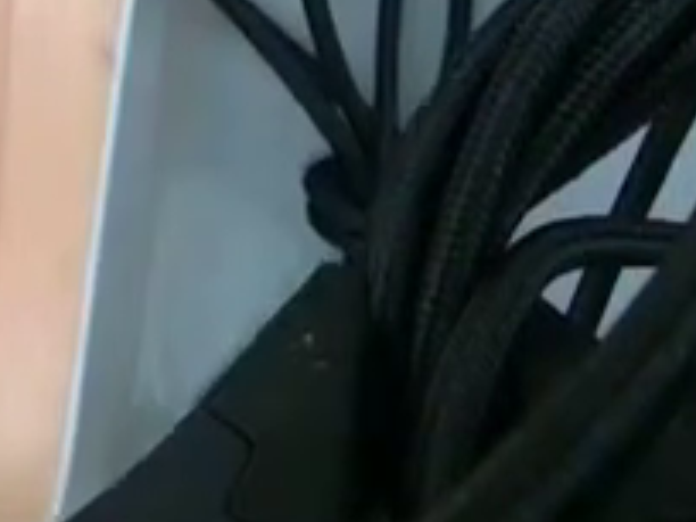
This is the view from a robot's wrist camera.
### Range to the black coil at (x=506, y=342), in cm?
8.7 centimeters

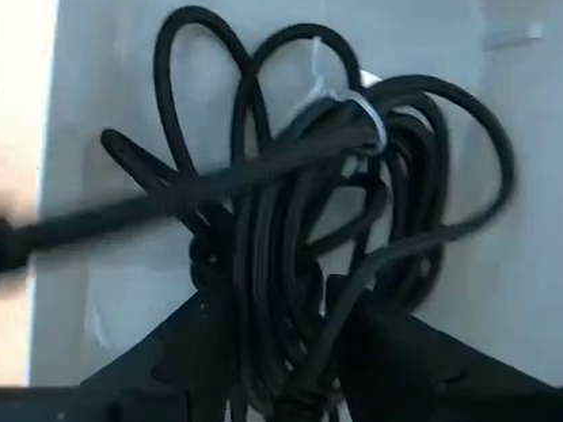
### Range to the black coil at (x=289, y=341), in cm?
10.5 centimeters

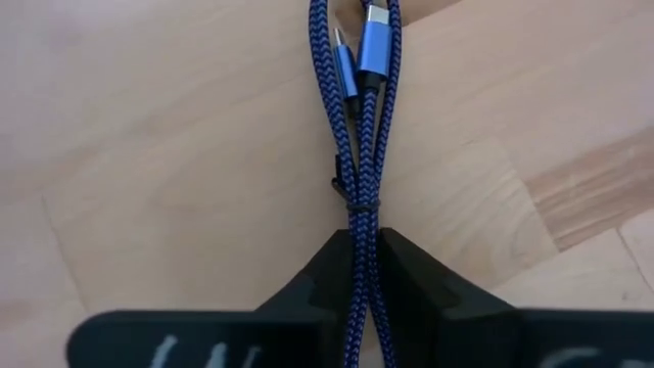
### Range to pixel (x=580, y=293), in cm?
10.5 centimeters

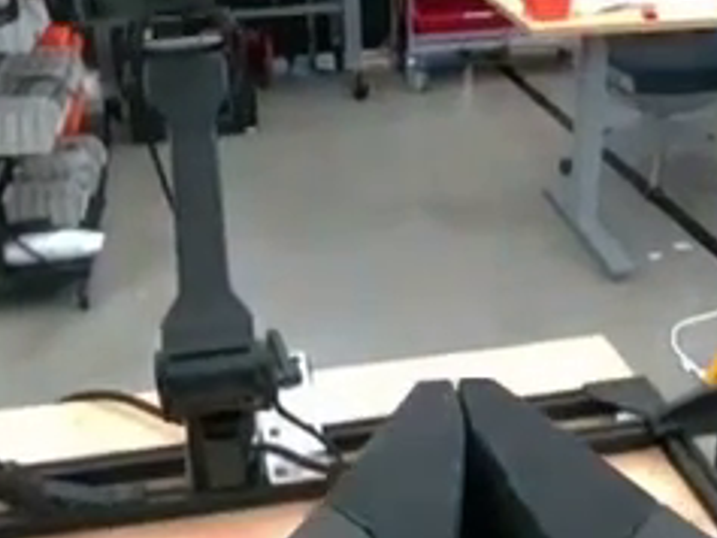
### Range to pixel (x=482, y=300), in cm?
276.6 centimeters

